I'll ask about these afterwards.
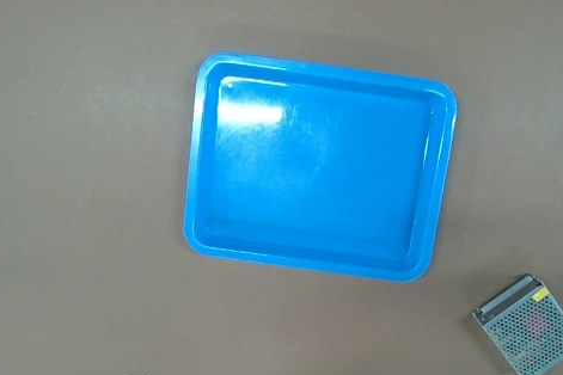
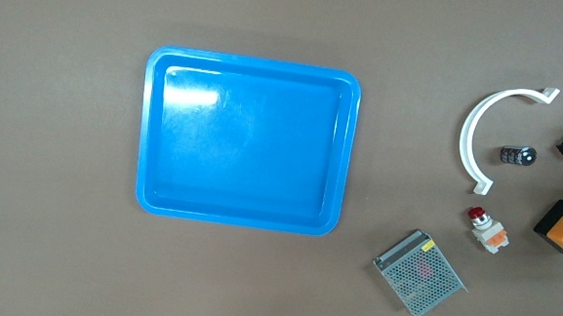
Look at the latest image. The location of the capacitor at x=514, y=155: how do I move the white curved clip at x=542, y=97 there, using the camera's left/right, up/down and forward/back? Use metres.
0.040 to the left / 0.090 down / 0.005 forward
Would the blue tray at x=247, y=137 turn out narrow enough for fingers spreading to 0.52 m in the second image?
Yes.
